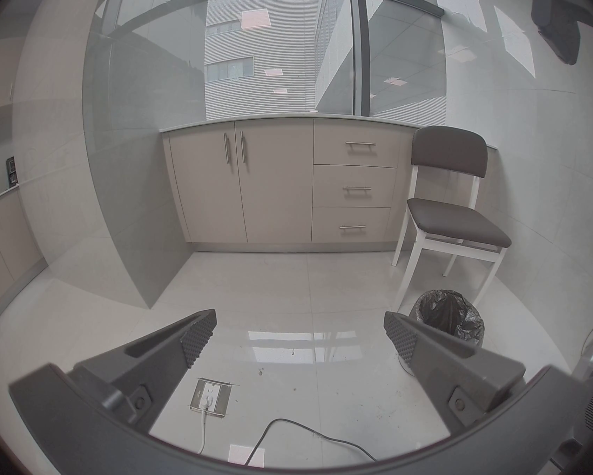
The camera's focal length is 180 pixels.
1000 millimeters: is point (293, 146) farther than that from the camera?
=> Nope.
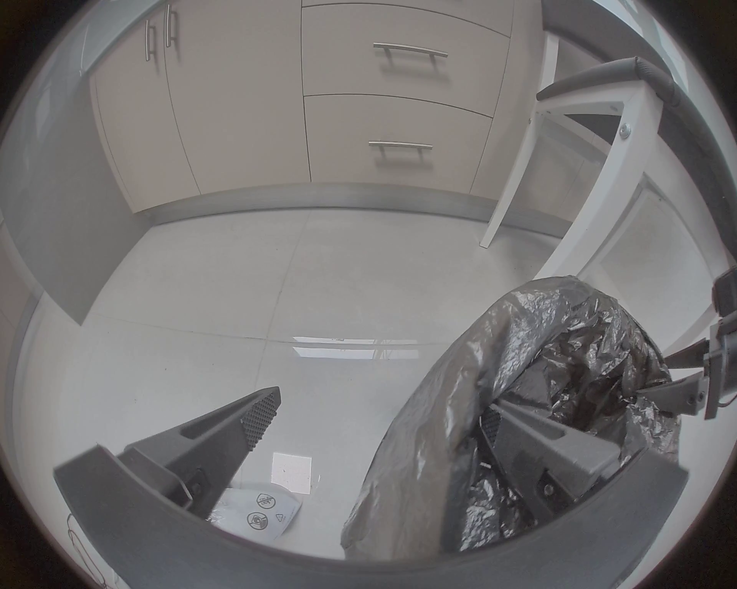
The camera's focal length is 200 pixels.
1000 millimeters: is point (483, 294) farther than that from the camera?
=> Nope.
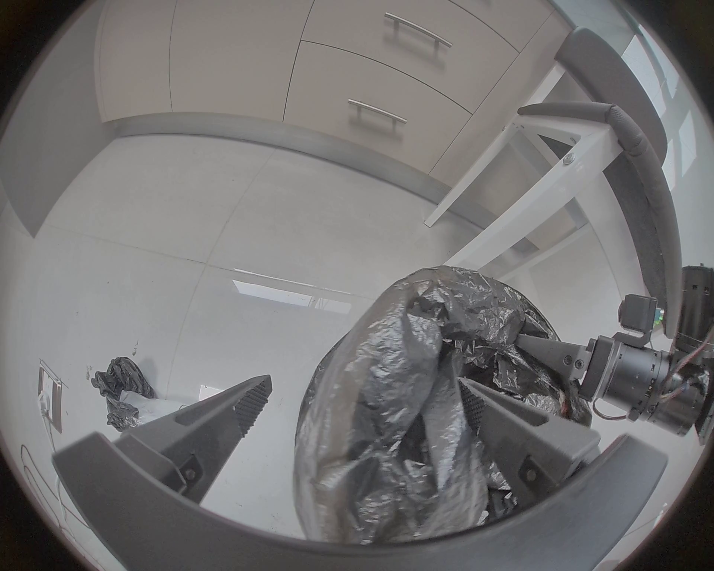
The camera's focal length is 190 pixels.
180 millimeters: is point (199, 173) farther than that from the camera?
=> Yep.
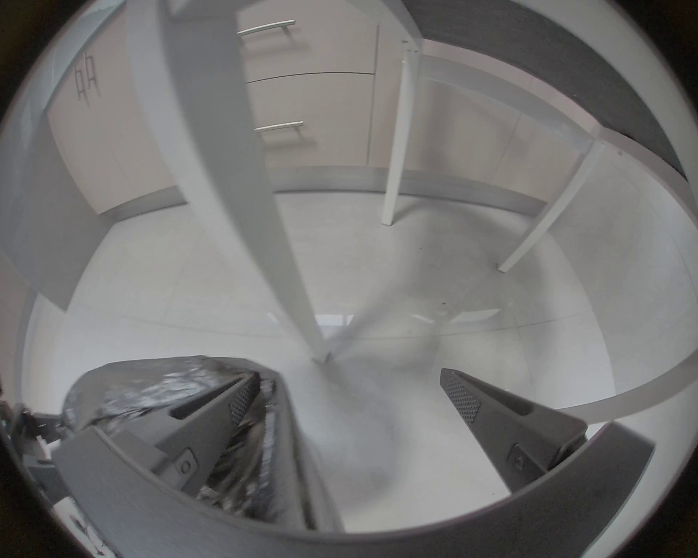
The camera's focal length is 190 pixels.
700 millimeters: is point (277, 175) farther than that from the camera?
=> Nope.
